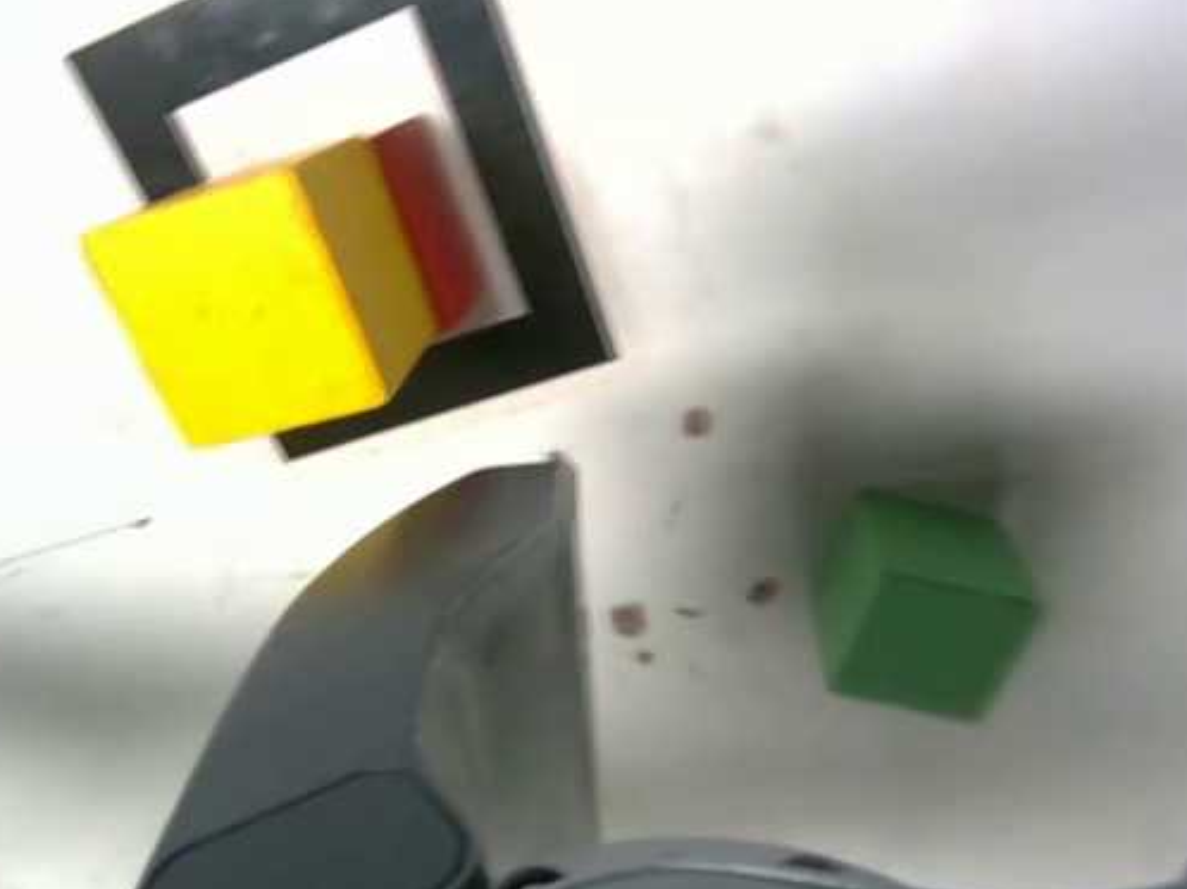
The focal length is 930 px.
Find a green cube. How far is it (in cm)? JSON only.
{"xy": [918, 601], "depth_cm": 21.9}
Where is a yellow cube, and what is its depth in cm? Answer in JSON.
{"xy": [258, 291], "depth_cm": 15.0}
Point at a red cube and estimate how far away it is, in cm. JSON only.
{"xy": [434, 220], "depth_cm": 20.1}
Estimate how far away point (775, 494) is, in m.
0.25
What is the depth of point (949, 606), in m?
0.22
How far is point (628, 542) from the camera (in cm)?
26.3
